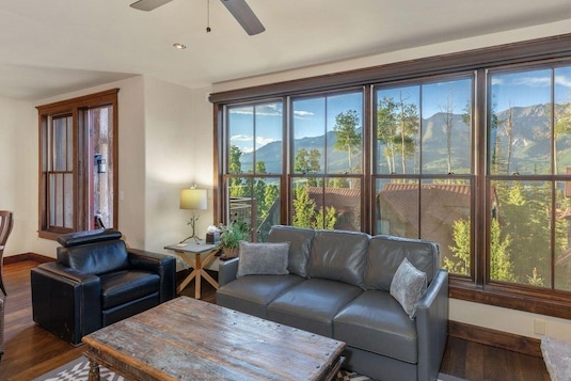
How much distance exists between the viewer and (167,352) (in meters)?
1.86

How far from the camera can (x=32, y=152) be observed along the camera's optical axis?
5820mm

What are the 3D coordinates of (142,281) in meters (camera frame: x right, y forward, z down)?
(-1.43, 3.31, 0.91)

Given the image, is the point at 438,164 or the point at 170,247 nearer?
the point at 438,164

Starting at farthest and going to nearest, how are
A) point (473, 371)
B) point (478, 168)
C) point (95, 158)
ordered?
1. point (95, 158)
2. point (478, 168)
3. point (473, 371)

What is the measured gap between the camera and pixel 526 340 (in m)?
2.61

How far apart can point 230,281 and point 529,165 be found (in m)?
2.95

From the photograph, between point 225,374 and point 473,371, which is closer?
point 225,374

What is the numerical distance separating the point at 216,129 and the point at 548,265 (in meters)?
4.07

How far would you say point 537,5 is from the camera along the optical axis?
7.36 ft

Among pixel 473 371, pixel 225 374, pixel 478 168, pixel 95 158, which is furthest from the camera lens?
pixel 95 158

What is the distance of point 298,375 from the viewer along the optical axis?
162 cm

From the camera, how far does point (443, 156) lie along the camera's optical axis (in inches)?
122

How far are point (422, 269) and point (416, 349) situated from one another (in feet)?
2.55

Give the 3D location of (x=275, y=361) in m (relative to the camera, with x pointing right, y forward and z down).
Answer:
(-0.05, 1.74, 0.92)

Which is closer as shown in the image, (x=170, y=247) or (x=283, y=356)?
(x=283, y=356)

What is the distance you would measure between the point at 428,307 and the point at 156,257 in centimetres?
280

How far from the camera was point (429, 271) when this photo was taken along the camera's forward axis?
103 inches

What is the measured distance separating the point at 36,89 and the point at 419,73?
5.41m

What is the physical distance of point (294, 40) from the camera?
297 cm

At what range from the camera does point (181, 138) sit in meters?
4.68

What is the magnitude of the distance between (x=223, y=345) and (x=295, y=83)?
296 centimetres

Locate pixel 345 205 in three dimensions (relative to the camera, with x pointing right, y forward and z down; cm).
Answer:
(70, 368, 17)
